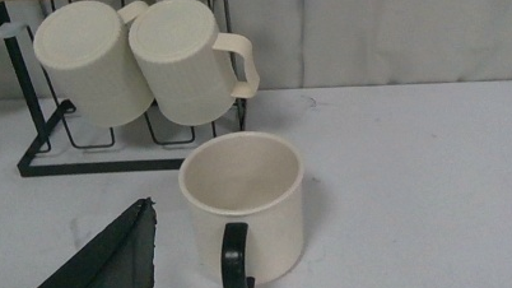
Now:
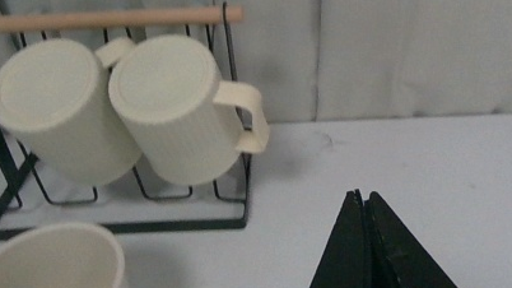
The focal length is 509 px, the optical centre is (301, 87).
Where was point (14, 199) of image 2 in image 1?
[45, 144]
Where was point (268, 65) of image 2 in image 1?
[260, 35]
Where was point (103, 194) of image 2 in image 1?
[119, 141]
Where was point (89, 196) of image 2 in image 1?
[108, 142]
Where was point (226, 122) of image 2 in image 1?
[222, 68]
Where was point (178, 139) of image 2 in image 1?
[184, 78]
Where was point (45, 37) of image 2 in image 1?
[73, 5]
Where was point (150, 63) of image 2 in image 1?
[162, 18]
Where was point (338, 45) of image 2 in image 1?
[319, 16]
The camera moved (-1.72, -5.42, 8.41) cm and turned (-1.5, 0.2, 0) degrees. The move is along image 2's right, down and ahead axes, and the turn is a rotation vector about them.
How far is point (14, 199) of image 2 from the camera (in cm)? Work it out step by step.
Same point in image 1: (45, 144)
Lens distortion: small
Without the rotation = (45, 144) rotated by (1.5, -0.2, 0) degrees = (43, 131)
Shift in y = 131 - 199 = -68 px
Pixels from centre = 131 - 87 = 44 px
Depth = (focal length * move down - pixels from centre * move ahead) / shift = (509 * (-5.42) - 44 * 8.41) / (-68) = (-2758.78 - 370.04) / (-68) = -3128.82 / (-68) = 46.0 cm
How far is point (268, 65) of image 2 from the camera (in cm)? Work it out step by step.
Same point in image 1: (260, 35)
Lens distortion: small
Without the rotation = (260, 35) rotated by (1.5, -0.2, 0) degrees = (258, 21)
Shift in y = 21 - 65 = -44 px
Pixels from centre = 21 - 87 = -66 px
Depth = (focal length * move down - pixels from centre * move ahead) / shift = (509 * (-5.42) - (-66) * 8.41) / (-44) = (-2758.78 - (-555.06)) / (-44) = -2203.72 / (-44) = 50.1 cm
